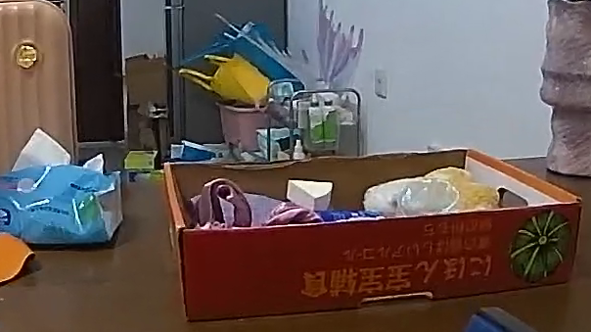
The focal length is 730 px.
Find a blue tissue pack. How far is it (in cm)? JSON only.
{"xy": [66, 205], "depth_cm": 68.1}
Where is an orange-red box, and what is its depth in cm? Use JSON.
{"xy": [522, 244], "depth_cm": 54.6}
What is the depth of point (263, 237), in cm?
51.2
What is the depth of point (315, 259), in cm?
52.1
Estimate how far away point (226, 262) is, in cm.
51.3
